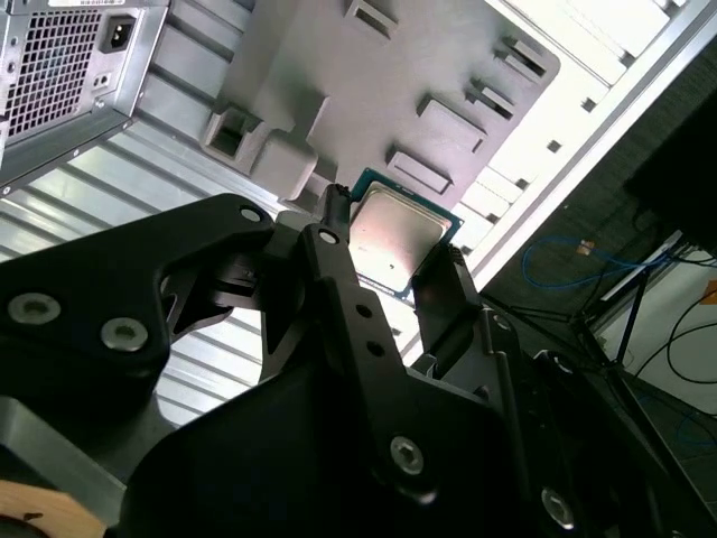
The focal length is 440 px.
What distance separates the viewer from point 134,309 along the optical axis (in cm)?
7.0

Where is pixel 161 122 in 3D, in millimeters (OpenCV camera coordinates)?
(-163, -120, 367)

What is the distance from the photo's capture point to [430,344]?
13.5 cm

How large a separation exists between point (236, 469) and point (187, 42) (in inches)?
14.11

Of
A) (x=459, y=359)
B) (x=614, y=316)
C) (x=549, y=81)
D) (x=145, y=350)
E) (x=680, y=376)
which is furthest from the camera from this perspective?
(x=680, y=376)

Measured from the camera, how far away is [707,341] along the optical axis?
4.581 feet

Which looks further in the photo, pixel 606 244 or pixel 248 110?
pixel 606 244

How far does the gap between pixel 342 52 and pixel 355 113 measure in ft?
0.151

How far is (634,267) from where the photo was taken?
1141mm

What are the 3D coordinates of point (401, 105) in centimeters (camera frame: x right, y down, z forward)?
(3.5, -12.7, 35.0)

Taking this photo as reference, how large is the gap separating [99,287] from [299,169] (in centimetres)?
17.5

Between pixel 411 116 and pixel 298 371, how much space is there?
1.026ft

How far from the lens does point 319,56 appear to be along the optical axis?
1.092 feet

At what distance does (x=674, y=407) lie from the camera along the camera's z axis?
5.462ft

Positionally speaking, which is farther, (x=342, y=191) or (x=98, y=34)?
(x=98, y=34)

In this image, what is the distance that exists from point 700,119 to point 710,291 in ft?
1.649

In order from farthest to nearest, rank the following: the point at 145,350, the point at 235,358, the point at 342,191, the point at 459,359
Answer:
the point at 235,358 > the point at 342,191 > the point at 459,359 > the point at 145,350

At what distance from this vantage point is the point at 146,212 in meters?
0.411

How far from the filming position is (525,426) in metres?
0.081

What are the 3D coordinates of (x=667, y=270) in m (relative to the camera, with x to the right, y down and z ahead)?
(0.884, 0.012, 1.253)

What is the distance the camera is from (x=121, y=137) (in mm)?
374

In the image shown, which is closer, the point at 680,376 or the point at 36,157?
the point at 36,157

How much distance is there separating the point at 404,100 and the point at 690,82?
1.168m
